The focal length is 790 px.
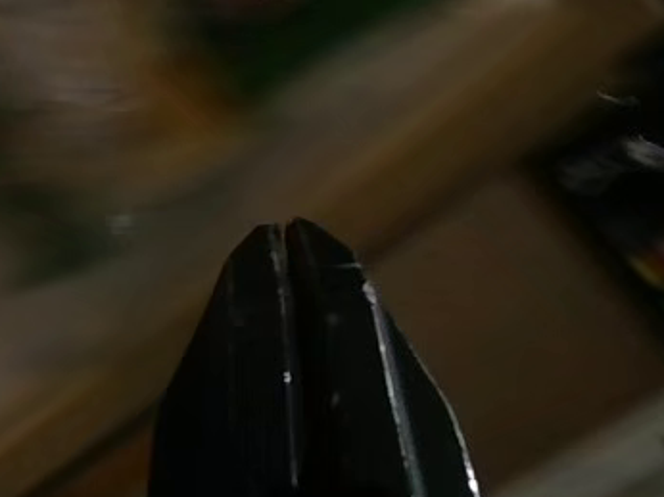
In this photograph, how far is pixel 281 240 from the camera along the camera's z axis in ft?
0.338

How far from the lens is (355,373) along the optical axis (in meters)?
0.078

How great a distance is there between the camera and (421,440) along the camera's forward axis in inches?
2.98

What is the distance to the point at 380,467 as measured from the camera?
71 mm

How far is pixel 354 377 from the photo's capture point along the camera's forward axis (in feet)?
0.256

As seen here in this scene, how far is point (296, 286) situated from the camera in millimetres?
93

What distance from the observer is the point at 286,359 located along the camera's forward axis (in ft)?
0.265

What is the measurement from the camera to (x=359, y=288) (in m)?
0.090

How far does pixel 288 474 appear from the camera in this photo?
7.2 centimetres
